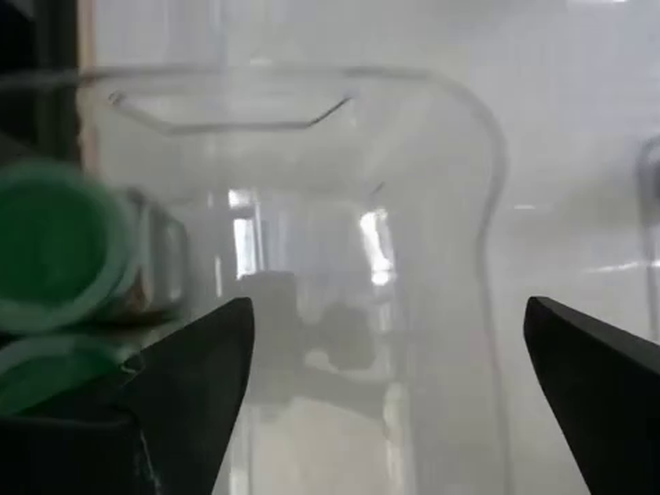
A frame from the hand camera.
- Which way should the camera pan to bring the green lid @ 35,231 to the centre of the view, right or left?
- Left
- If one arm comes in from the left edge of the photo and another from the right, which arm is farther from the green lid @ 35,231, right or left?
- Right
- Reading the picture downward from its upper edge, which comes last, the green-lidded jar @ 40,366 or the green lid @ 35,231?
- The green-lidded jar
- If we cropped this photo down to only its left half, would the green-lidded jar @ 40,366 still be in it?
- Yes
